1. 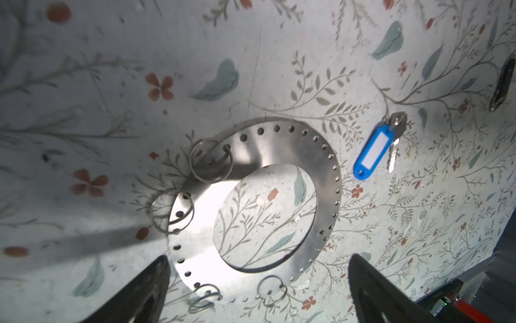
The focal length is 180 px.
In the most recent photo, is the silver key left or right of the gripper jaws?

right

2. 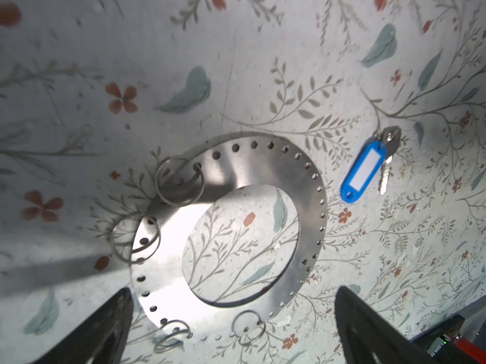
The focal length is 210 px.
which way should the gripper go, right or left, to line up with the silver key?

right

